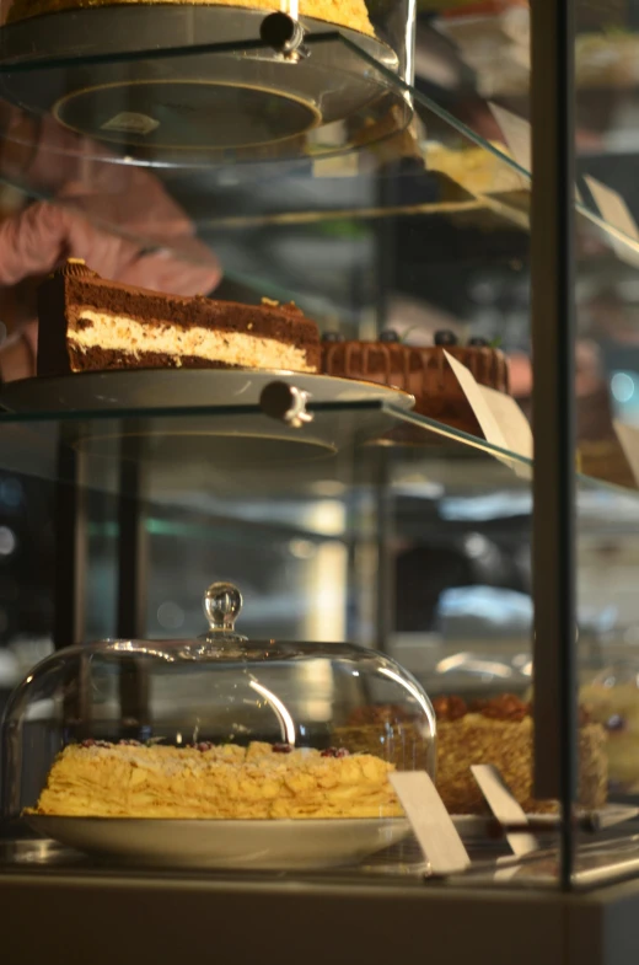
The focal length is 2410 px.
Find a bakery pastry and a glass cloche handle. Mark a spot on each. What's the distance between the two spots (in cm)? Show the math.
Bakery pastry: pixel (215, 781), depth: about 161.1 cm
Glass cloche handle: pixel (223, 611), depth: about 173.7 cm
Difference in the image plane: about 10.7 cm
Depth difference = 173.7 - 161.1 = 12.6 cm
Total distance = sqrt(difference in the image plane^2 + depth difference^2) = sqrt(10.7^2 + 12.6^2) = 16.5 cm
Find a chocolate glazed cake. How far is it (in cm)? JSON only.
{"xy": [164, 328], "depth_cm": 173.8}
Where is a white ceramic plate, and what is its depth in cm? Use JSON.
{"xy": [227, 841], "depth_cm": 158.1}
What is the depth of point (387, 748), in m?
1.70
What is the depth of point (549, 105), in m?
1.64
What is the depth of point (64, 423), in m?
1.65
